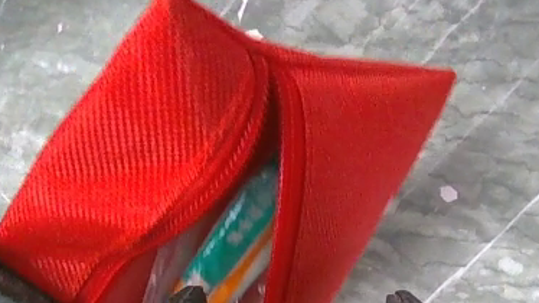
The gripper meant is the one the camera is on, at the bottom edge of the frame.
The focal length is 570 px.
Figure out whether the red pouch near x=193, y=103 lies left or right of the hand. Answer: That's left.
